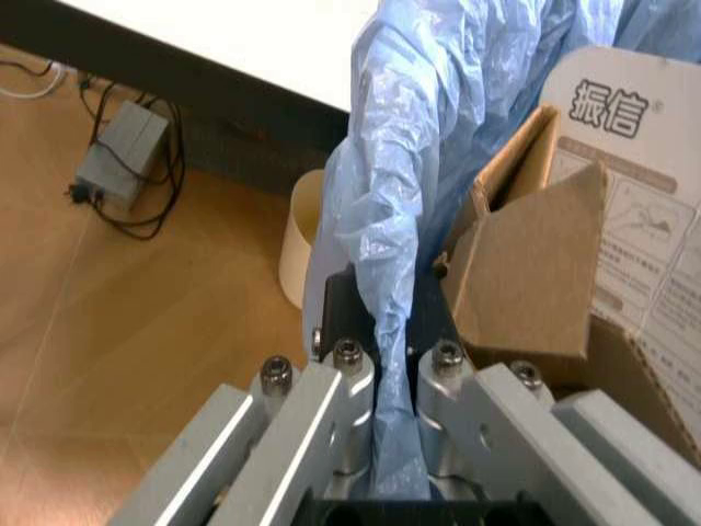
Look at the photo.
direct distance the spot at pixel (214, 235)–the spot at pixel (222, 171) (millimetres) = 172
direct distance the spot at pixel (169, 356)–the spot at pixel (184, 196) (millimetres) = 366
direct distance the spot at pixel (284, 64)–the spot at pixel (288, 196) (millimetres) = 967
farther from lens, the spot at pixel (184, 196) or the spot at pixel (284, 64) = spot at pixel (184, 196)
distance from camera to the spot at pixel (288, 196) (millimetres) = 1151
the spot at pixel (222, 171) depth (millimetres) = 1094
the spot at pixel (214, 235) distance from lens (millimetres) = 1013
